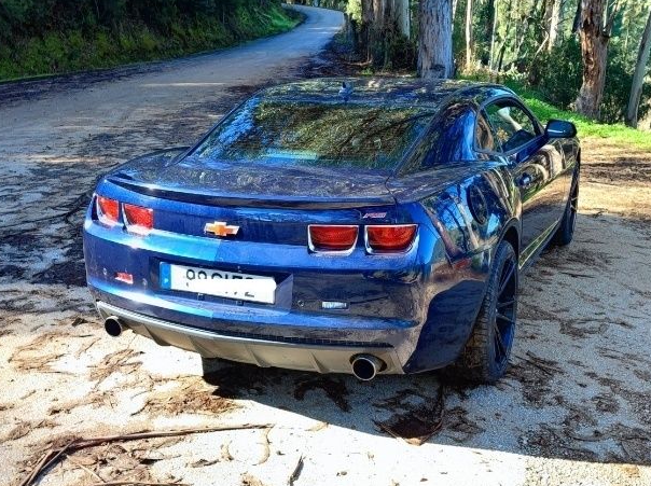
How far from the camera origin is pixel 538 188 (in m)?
5.11

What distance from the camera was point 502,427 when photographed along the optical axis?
3695 mm

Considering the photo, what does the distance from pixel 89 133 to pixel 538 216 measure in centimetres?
842

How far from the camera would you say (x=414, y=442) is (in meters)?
3.56

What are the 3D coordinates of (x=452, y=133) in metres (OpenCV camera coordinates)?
(0.65, -0.57, 4.17)

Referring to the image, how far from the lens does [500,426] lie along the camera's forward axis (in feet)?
12.1

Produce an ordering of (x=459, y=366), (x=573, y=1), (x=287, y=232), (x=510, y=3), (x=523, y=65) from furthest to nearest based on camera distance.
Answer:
(x=573, y=1)
(x=510, y=3)
(x=523, y=65)
(x=459, y=366)
(x=287, y=232)

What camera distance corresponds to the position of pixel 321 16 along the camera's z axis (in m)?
73.2

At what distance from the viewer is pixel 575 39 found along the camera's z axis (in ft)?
86.8

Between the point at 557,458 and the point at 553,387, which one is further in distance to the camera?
the point at 553,387

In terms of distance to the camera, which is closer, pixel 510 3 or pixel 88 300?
pixel 88 300

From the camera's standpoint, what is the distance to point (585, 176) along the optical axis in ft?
34.4

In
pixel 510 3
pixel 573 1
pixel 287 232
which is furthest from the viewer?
pixel 573 1

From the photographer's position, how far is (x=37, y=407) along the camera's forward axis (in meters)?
3.77

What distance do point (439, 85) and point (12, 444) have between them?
3023mm

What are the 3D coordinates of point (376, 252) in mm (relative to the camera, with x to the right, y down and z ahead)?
(206, 39, 3256)

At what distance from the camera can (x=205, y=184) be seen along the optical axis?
3.59m

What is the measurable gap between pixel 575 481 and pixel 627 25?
56.8 m

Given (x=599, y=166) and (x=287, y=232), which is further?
(x=599, y=166)

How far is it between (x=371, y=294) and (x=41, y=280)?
3053 mm

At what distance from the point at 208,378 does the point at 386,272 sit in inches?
53.5

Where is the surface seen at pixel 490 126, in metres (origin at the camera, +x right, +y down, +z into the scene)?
(0.96, -0.67, 4.68)

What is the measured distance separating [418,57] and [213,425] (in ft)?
40.9
